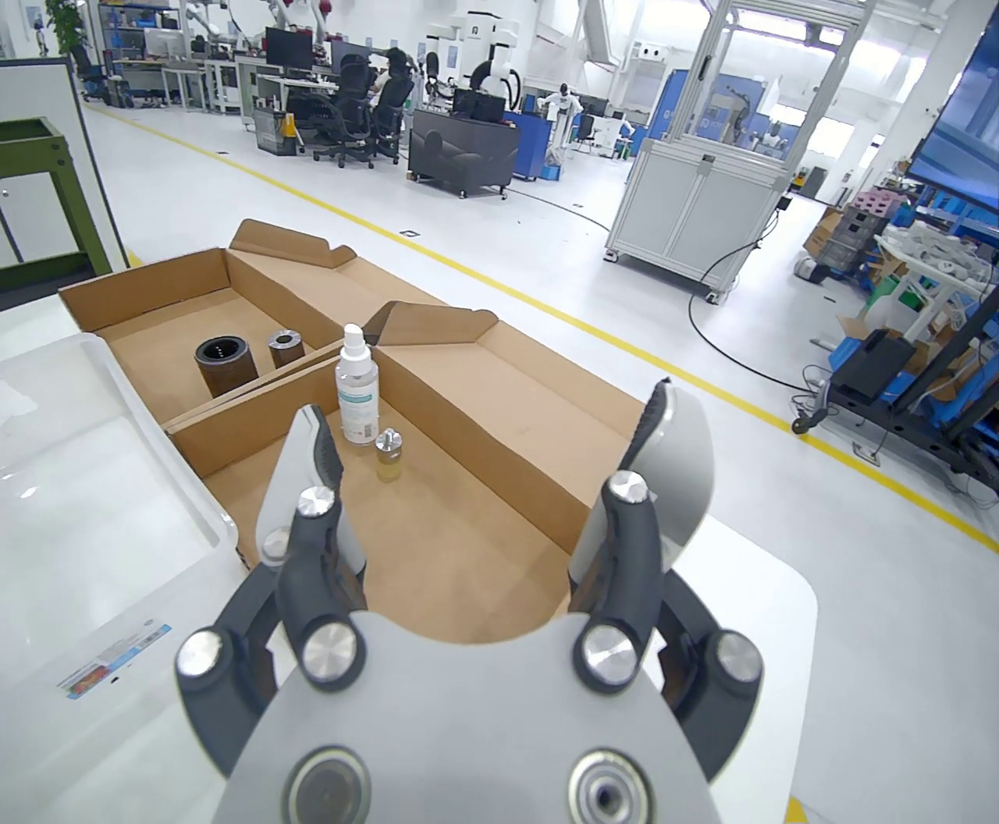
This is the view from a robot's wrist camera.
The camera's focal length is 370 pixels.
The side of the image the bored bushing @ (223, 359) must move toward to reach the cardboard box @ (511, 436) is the right.
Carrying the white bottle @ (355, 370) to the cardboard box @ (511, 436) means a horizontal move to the right in the frame.
